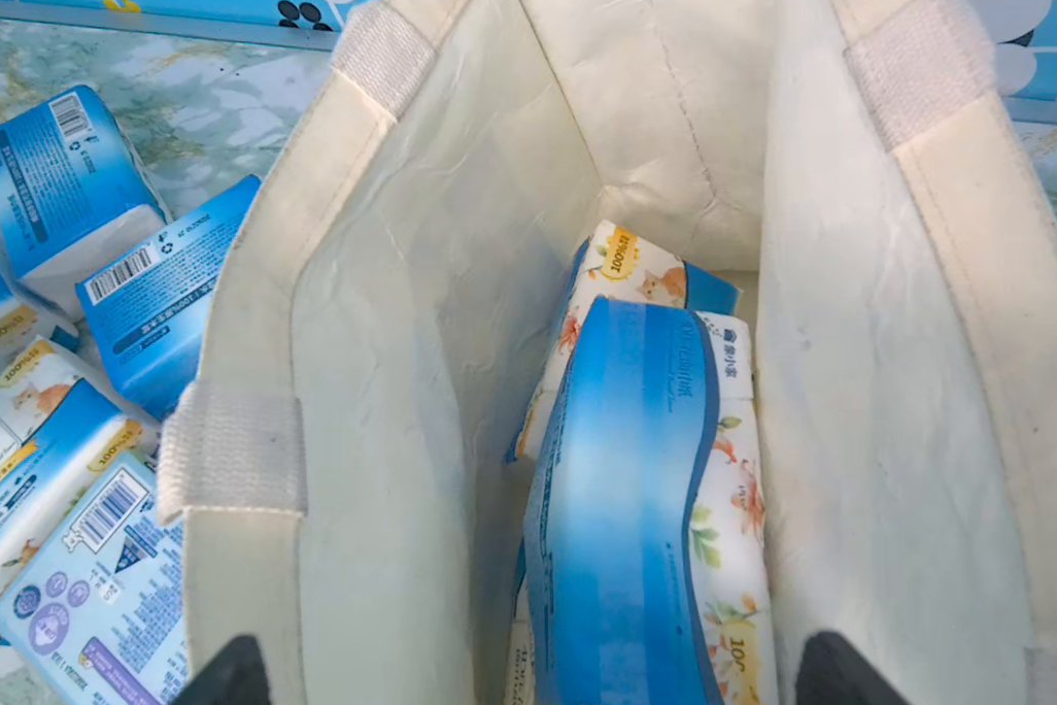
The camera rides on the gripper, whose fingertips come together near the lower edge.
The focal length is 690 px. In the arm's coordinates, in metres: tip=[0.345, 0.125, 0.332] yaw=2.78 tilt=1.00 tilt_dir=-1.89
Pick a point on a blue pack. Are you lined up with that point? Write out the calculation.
Blue pack: pixel (143, 299)
Going straight down, the gripper lands at: (545, 703)
Offset right in the picture ≈ -0.252 m
Offset up in the picture ≈ 0.204 m
Picture right, in the arm's axes = (cos(yaw), sin(yaw)) = (cos(2.78), sin(2.78)) = (-0.935, 0.354)
Picture up, in the arm's axes = (-sin(yaw), cos(yaw)) = (-0.354, -0.935)
Move = offset right × picture right + offset up × picture up = -0.252 × (-0.935, 0.354) + 0.204 × (-0.354, -0.935) = (0.163, -0.280) m
Target = tip + move = (0.345, 0.125) + (0.163, -0.280) = (0.508, -0.155) m
Distance to move = √(0.163² + (-0.280)²) = 0.324 m
Lined up (within 0.02 m)? 0.324 ≥ 0.02, so no
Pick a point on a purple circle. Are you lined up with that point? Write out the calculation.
Purple circle: pixel (55, 620)
Going straight down, the gripper lands at: (545, 703)
Offset right in the picture ≈ -0.251 m
Offset up in the picture ≈ 0.033 m
Picture right, in the arm's axes = (cos(yaw), sin(yaw)) = (cos(2.78), sin(2.78)) = (-0.935, 0.354)
Picture up, in the arm's axes = (-sin(yaw), cos(yaw)) = (-0.354, -0.935)
Move = offset right × picture right + offset up × picture up = -0.251 × (-0.935, 0.354) + 0.033 × (-0.354, -0.935) = (0.223, -0.120) m
Target = tip + move = (0.345, 0.125) + (0.223, -0.120) = (0.568, 0.005) m
Distance to move = √(0.223² + (-0.120)²) = 0.253 m
Lined up (within 0.02 m)? 0.253 ≥ 0.02, so no
